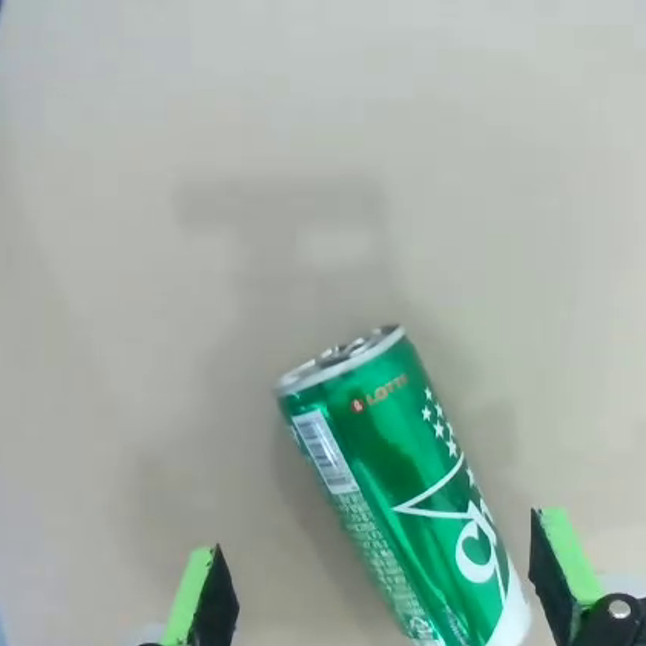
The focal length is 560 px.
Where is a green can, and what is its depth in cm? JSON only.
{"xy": [361, 407], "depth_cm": 16.7}
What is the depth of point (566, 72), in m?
0.200
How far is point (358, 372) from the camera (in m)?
0.166
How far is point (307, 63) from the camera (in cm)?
19.6
